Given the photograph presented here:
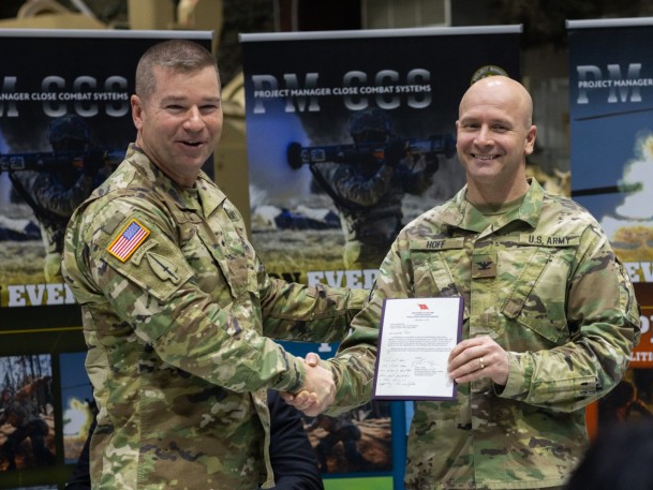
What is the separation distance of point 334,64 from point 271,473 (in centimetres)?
237

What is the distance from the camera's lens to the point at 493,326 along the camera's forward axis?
2.96m

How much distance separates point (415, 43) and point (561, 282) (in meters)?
2.43

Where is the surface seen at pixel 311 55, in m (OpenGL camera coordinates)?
(-0.07, 0.93, -5.04)

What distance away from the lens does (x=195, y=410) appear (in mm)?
3114

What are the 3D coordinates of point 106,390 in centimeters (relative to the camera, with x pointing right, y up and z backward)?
(-66, -44, -311)

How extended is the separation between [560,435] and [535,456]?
0.32ft

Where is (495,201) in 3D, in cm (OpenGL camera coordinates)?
(50, 13, -307)

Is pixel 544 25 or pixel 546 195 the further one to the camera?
pixel 544 25

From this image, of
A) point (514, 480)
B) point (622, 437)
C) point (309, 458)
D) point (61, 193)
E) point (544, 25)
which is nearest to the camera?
point (622, 437)

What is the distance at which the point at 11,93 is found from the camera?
488 cm

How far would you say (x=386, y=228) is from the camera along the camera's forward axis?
5.10 metres

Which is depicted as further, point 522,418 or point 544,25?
point 544,25

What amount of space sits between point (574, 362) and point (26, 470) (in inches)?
122

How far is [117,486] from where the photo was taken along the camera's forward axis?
3.09 m

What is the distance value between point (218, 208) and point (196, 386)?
575 millimetres

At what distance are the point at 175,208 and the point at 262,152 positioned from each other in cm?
198

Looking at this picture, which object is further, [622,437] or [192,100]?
[192,100]

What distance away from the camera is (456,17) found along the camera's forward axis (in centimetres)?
978

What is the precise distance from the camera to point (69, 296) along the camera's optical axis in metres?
4.94

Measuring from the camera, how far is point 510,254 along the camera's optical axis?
298 centimetres

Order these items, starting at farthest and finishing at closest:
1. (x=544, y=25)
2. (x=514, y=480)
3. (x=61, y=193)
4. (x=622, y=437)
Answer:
(x=544, y=25), (x=61, y=193), (x=514, y=480), (x=622, y=437)

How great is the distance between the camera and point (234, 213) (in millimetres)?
3400
